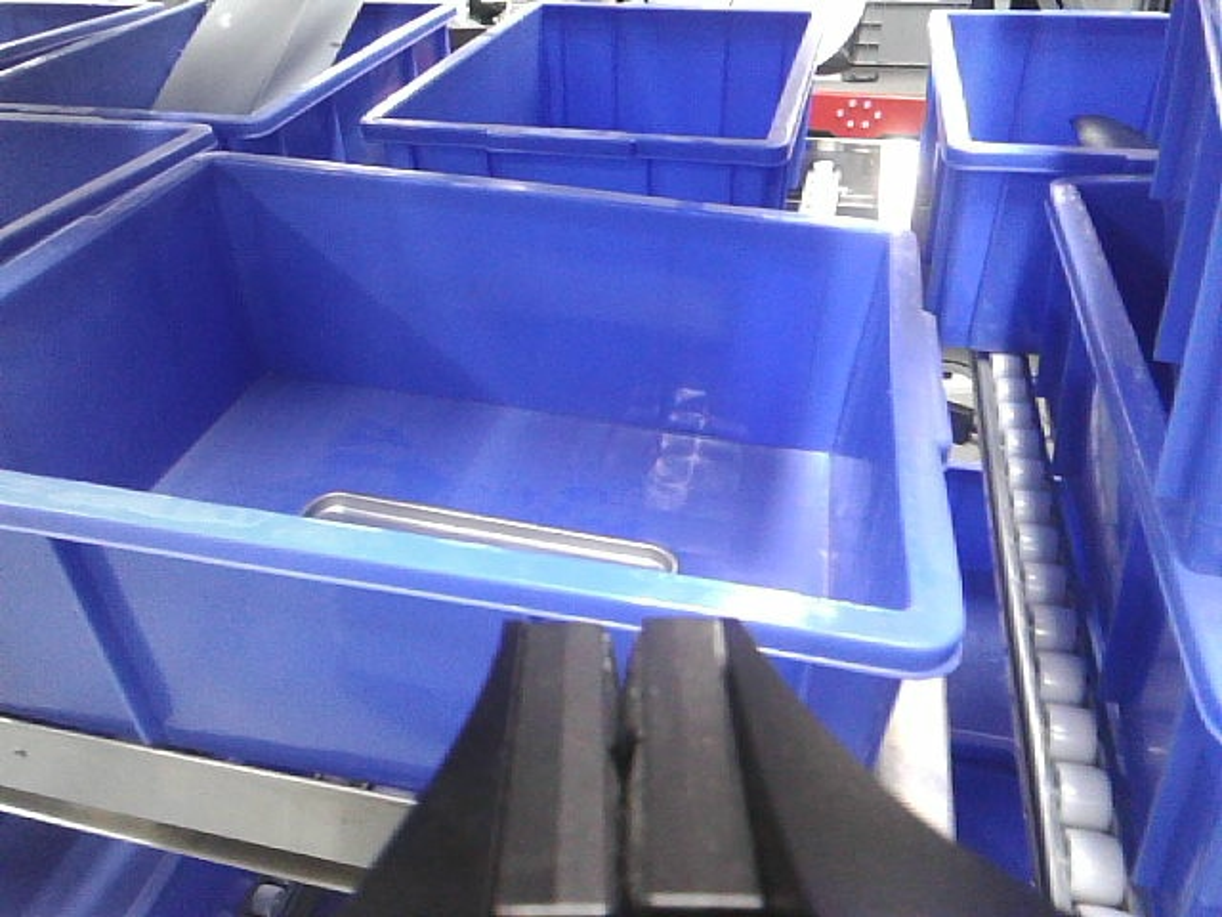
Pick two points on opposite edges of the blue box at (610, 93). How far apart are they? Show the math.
Actual size ≈ 34.6 cm
Endpoints: (427, 77), (805, 111)
Apparent size = √((805 − 427)² + (111 − 77)²) = 380 px
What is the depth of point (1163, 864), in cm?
38.9
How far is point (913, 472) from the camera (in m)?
0.378
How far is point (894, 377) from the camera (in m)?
0.437
